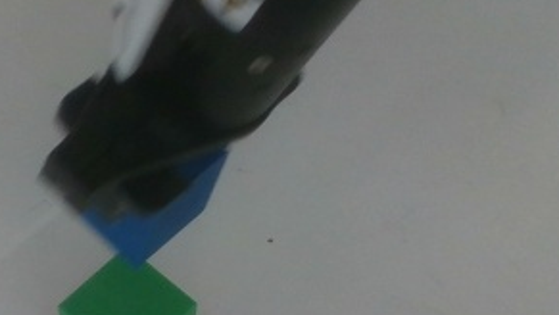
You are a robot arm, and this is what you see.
Q1. How big is the depth gap between the surface at (369, 100) and the surface at (29, 292)? No need to be exact.
A1. The additional distance from the camera to the surface at (369, 100), beyond the surface at (29, 292), is 0.14 m.

Q2. Depth to the surface at (314, 187), please. No need to be exact.
A2. The estimated depth of the surface at (314, 187) from the camera is 0.64 m.

Q3. What's the z-distance of the surface at (266, 266) from the camera? No need to be exact.
A3. The camera's distance to the surface at (266, 266) comes out to 0.59 m.

Q4. Estimate the distance that separates the surface at (266, 266) and the surface at (154, 43). No need to be exact.
A4. Going straight from the surface at (266, 266) to the surface at (154, 43) covers 0.34 m.

Q5. Is it more than 0.57 m from the camera to the surface at (154, 43)? Answer yes or no.
A5. no

Q6. The surface at (379, 171) from the surface at (185, 275), distance? No need to be exact.
A6. The estimated distance from the surface at (185, 275) to the surface at (379, 171) is 0.17 m.

